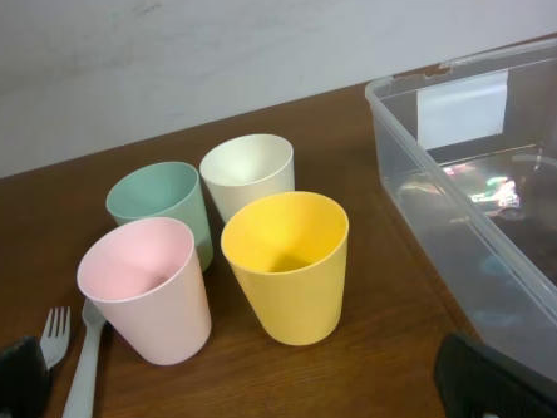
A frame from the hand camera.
which one is more distant pixel (428, 353) or pixel (556, 133)
1) pixel (556, 133)
2) pixel (428, 353)
Answer: 1) pixel (556, 133)
How far is pixel (502, 294) from me, looking through this camera?
1) 60.5 cm
2) 23.9 cm
3) 38.0 cm
4) 15.0 cm
Answer: 2) 23.9 cm
Please tell me the depth of pixel (182, 401) as seen from the camera.
1) 37.0 cm
2) 18.5 cm
3) 26.1 cm
Answer: 3) 26.1 cm
